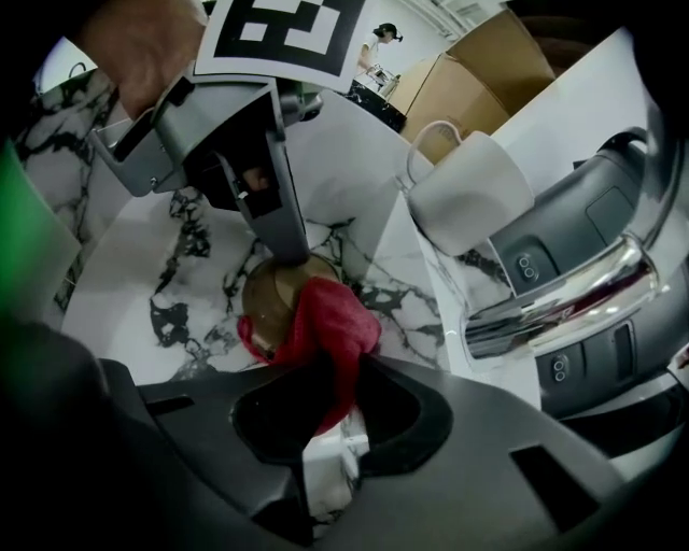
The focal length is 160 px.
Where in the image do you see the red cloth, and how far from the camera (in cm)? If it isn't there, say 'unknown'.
(324, 329), 11.1 cm
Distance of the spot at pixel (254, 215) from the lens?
In this image, the depth of the spot at pixel (254, 215) is roughly 8.7 cm.
